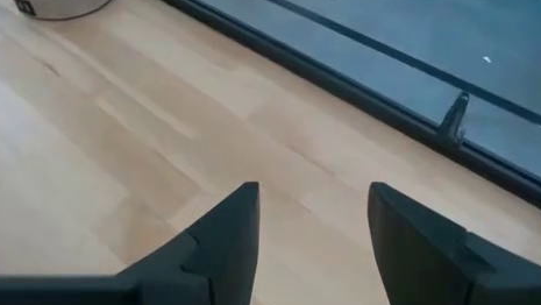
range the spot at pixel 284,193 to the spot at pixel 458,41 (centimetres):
205.2
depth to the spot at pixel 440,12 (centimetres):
218.5
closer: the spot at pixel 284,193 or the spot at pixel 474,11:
spot at pixel 284,193
